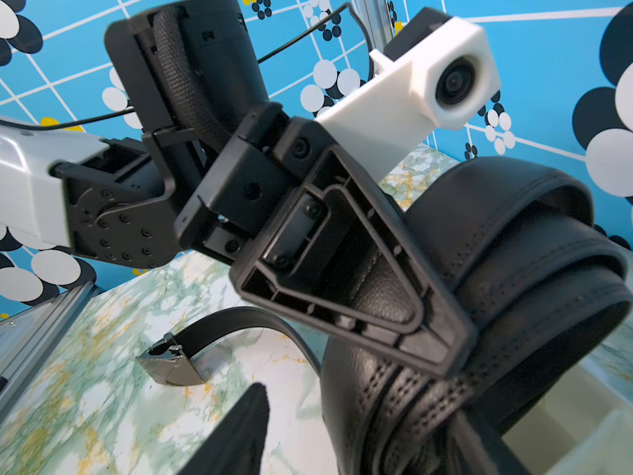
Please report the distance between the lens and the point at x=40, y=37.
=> ~48.1 cm
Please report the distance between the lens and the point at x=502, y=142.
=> ~35.5 cm
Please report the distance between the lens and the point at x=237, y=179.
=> ~11.5 cm
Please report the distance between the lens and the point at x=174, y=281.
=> ~52.1 cm
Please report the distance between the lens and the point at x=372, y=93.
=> ~12.4 cm
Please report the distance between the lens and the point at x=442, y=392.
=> ~7.3 cm
